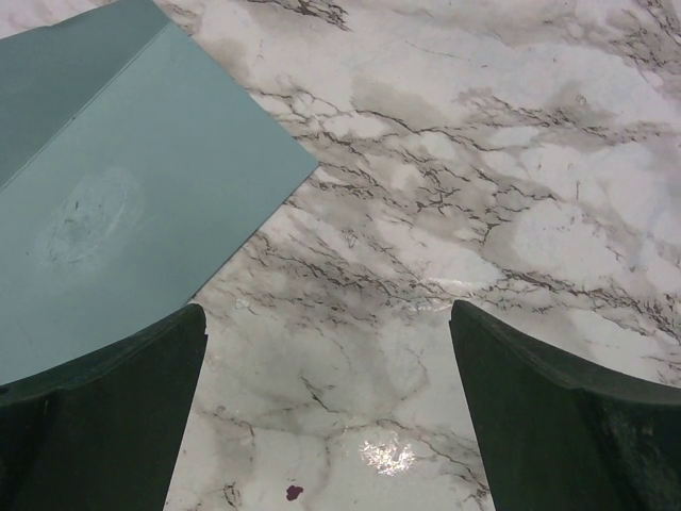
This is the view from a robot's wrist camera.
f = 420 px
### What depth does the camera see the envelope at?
Around 8.7 inches.

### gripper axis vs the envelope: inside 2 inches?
No.

